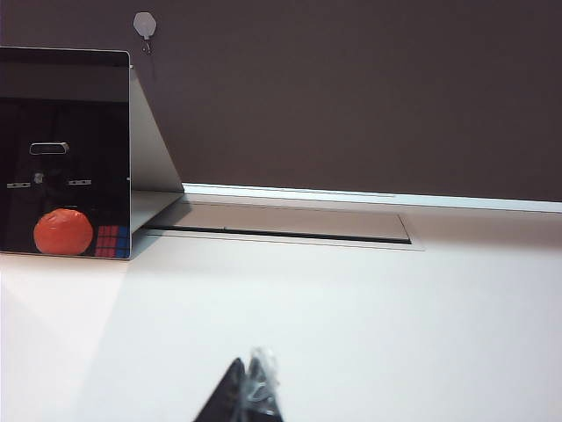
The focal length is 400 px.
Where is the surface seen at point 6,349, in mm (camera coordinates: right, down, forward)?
(-230, 115, 329)

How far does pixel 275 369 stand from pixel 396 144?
404mm

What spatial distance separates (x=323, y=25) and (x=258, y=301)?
1.235ft

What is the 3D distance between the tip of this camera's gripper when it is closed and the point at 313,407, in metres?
0.222

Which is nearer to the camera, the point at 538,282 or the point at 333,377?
the point at 333,377

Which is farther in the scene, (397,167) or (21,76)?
(397,167)

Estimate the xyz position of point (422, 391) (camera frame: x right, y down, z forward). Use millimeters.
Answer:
(104, 139, 306)

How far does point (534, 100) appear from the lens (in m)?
0.568

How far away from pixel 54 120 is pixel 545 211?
2.326 feet

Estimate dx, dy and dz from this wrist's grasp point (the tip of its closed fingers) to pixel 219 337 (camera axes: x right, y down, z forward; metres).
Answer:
(-0.049, 0.075, 0.257)

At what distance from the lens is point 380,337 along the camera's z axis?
360 mm

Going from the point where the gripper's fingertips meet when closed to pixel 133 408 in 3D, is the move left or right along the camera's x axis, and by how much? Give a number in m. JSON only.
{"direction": "left", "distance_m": 0.099}

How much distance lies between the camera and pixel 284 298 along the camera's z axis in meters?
0.407

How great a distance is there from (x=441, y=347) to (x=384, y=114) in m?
0.350

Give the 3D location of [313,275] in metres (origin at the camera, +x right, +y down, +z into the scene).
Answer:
(0.031, 0.074, 0.449)

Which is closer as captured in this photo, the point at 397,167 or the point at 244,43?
the point at 244,43

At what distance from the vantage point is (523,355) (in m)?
0.346

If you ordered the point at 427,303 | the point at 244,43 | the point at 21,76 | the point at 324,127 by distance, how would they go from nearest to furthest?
the point at 427,303 < the point at 21,76 < the point at 244,43 < the point at 324,127

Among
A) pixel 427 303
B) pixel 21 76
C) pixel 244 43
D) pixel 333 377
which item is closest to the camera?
pixel 333 377

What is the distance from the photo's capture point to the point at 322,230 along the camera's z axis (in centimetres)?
55.4

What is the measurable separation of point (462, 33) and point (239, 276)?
432mm

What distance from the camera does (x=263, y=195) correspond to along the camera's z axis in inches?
25.87

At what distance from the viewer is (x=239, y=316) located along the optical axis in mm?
378

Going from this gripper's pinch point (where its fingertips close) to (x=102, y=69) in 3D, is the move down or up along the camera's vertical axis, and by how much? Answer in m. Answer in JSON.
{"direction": "up", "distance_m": 0.190}

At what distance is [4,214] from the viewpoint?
462mm

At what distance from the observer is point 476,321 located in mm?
385

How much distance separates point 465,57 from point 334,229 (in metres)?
0.296
